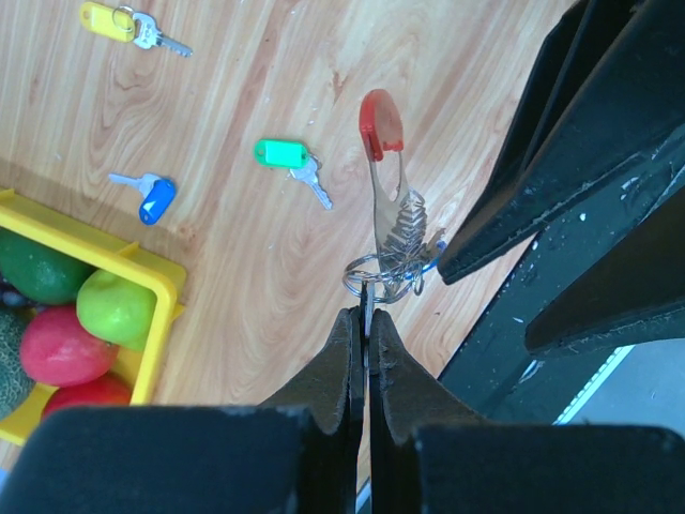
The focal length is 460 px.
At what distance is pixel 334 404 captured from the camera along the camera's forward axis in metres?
0.076

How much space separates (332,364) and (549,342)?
7.0cm

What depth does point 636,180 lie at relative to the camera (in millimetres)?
353

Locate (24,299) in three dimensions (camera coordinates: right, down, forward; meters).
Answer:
(-0.300, 0.040, 0.451)

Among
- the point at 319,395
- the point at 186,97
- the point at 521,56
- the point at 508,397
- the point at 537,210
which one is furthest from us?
the point at 508,397

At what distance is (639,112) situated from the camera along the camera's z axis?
0.075m

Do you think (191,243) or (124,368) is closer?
(191,243)

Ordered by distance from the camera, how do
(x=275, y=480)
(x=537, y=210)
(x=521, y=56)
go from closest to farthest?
(x=275, y=480) → (x=537, y=210) → (x=521, y=56)

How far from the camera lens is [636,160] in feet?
0.273

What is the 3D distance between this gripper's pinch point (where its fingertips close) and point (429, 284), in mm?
277

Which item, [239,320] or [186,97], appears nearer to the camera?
[186,97]

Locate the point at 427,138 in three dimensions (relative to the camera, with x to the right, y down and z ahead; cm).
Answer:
(6.9, -9.6, 37.3)

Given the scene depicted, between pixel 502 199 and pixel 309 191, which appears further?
pixel 309 191

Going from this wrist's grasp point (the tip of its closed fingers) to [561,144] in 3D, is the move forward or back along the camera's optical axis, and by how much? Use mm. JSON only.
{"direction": "back", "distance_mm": 60}

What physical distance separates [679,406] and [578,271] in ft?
0.560

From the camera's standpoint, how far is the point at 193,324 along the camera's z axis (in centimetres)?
47.3

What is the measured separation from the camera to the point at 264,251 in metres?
0.432

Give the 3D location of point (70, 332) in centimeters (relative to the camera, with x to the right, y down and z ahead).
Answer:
(-24.1, 6.7, 42.3)

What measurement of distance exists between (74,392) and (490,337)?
0.401 meters

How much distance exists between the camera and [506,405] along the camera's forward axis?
43.8cm

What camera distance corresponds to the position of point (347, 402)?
78mm

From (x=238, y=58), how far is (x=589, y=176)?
0.348 m

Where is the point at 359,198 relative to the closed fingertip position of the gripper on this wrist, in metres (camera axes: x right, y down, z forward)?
(0.007, -0.069, 0.251)

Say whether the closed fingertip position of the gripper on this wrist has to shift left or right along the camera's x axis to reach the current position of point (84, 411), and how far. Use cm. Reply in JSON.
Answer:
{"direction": "left", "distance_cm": 2.7}

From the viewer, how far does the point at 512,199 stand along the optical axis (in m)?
0.105

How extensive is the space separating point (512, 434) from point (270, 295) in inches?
16.65

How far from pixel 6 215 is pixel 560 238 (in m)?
0.459
